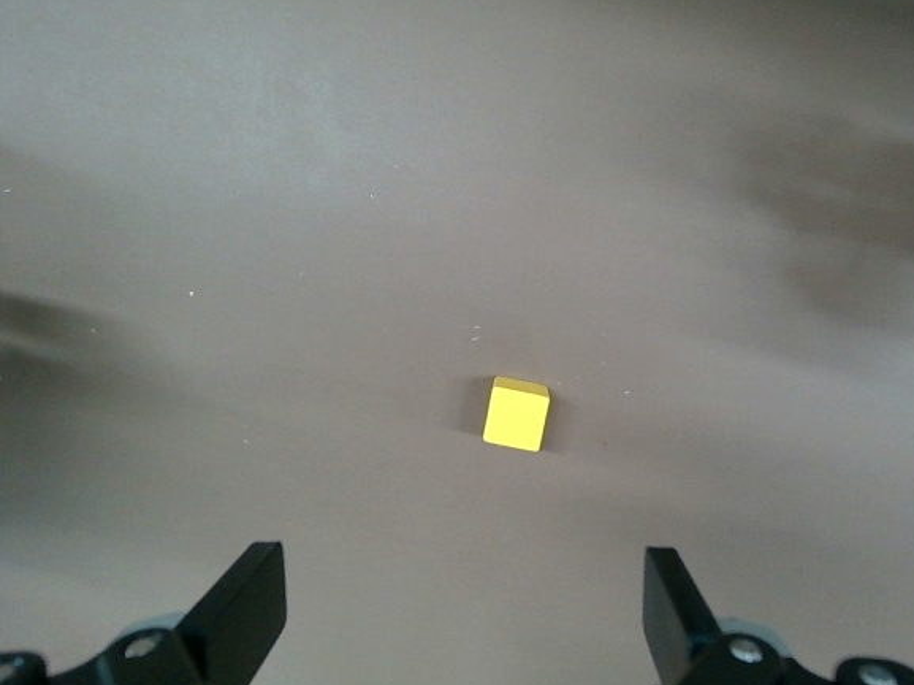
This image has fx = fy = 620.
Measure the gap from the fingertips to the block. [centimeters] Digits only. 35.8
